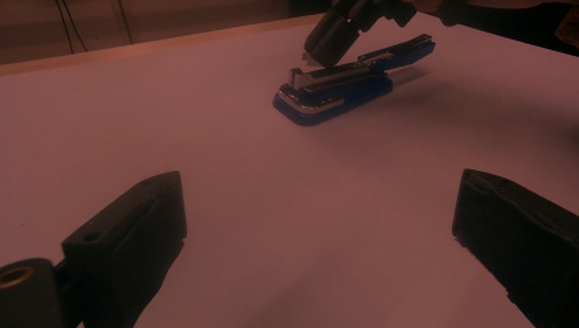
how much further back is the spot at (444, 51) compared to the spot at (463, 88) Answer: By about 9.0 cm.
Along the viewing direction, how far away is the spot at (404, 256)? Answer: Close to 17.2 cm.
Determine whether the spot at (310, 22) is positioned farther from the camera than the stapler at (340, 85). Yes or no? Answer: Yes.
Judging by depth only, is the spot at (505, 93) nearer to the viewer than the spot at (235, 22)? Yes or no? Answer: Yes.
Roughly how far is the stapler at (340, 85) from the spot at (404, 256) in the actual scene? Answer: Looks like 17.5 cm.
